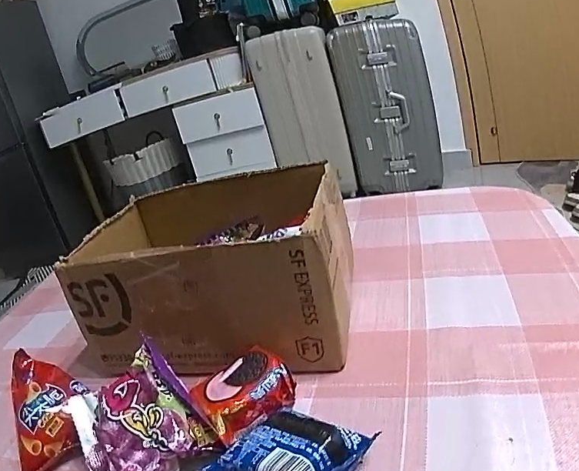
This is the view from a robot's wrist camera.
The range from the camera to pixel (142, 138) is 2.4m.
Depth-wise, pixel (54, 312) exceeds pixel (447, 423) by 0.3m.
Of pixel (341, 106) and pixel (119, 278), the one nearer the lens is pixel (119, 278).
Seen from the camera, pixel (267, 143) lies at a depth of 2.2m.
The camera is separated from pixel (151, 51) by 2.5m.
